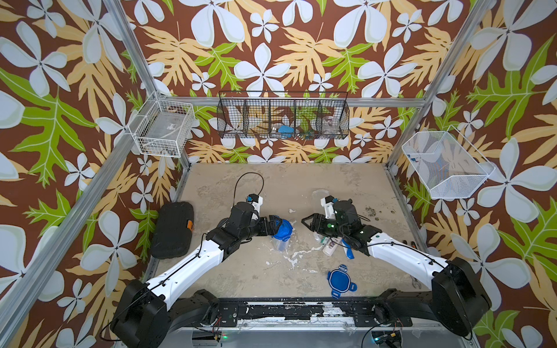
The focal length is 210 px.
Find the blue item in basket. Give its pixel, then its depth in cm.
(286, 130), 96.0 cm
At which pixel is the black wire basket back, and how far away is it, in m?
(256, 114), 1.016 m
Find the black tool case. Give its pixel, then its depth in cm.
(173, 229), 90.0 cm
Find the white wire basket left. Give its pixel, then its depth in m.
(161, 128), 0.868 m
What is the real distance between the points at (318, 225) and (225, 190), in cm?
57.1
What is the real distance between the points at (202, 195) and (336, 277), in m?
0.735
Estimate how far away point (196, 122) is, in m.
1.057
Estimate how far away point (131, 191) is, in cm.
80.5
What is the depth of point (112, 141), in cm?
70.4
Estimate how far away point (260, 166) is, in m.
1.233
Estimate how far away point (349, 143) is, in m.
1.163
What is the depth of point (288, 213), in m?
1.027
